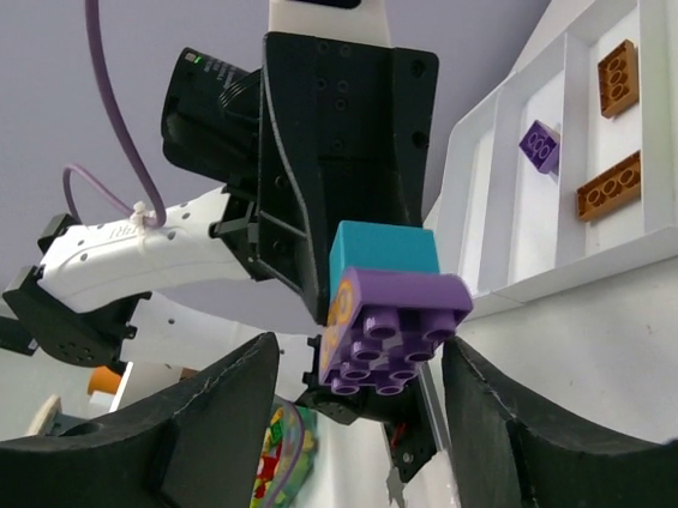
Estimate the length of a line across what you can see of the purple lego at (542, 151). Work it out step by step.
Actual size ≈ 3.6 cm
Edge pixels: (533, 165), (555, 132)
Apparent size = √((555 − 533)² + (165 − 132)²) = 40 px
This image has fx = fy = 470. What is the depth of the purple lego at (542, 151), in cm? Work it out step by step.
Distance from the camera = focal length × actual size / apparent size = 470 × 3.6 / 40 = 42.3 cm
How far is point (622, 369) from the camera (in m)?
0.332
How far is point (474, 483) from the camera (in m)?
0.095
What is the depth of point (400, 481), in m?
0.570
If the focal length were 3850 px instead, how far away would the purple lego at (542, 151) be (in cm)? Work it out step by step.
Distance from the camera = focal length × actual size / apparent size = 3850 × 3.6 / 40 = 346.5 cm
